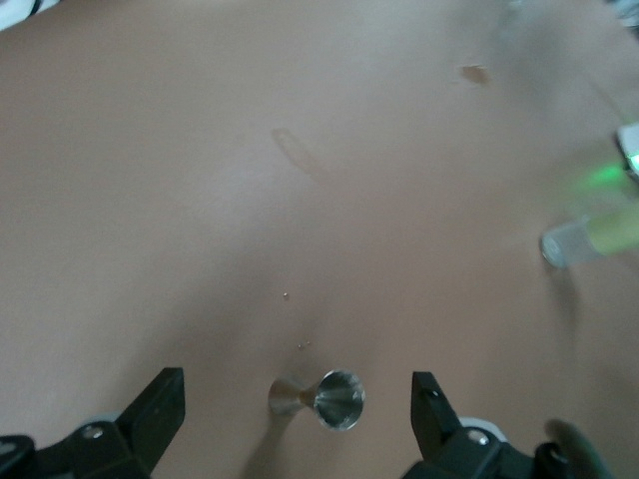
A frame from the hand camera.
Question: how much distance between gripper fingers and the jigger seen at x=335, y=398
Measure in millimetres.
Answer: 196 mm

